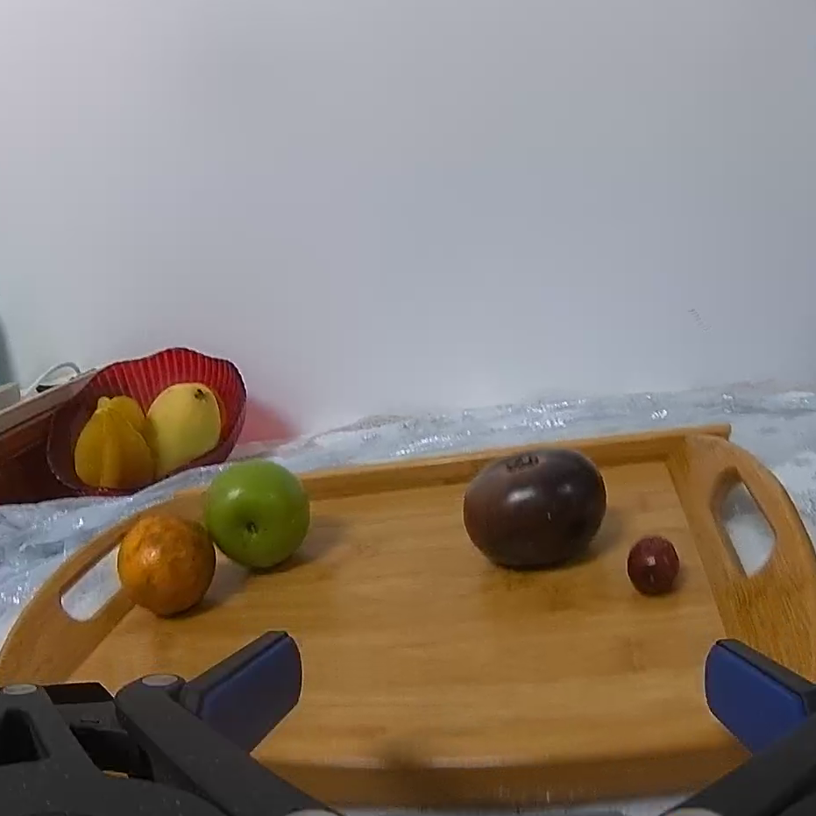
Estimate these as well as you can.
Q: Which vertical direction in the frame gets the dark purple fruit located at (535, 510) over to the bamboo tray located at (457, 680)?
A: down
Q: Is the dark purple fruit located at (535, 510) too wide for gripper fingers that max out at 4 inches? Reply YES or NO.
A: NO
